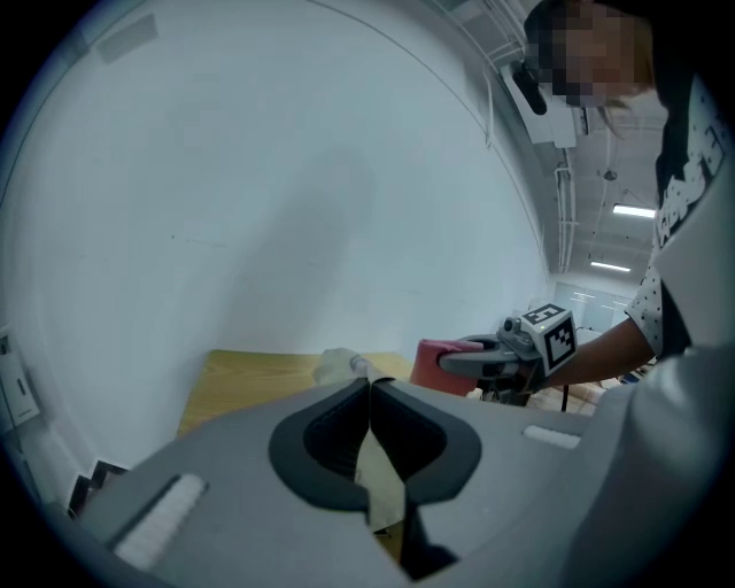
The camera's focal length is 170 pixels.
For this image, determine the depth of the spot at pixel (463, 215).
29.0in
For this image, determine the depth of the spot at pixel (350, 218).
18.2in
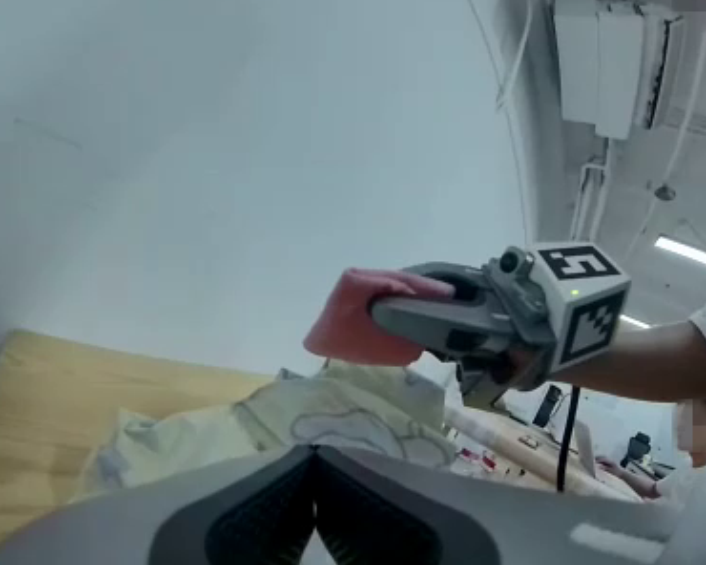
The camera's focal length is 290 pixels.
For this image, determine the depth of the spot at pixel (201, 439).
5.8in
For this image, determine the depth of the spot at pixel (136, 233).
12.9in
